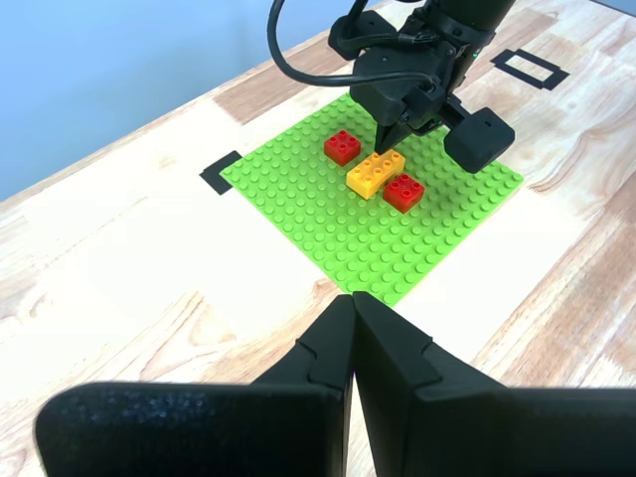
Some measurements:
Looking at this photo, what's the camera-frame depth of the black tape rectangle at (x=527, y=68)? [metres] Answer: About 0.577 m.
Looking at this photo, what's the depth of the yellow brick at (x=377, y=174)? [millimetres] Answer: About 426 mm.
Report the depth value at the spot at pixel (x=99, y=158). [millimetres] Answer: About 485 mm.
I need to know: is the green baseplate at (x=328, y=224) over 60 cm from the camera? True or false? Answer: False.
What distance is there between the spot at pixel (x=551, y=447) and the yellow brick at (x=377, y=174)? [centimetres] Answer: About 40.2 cm.
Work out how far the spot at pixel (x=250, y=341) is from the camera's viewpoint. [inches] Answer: About 13.9 in.
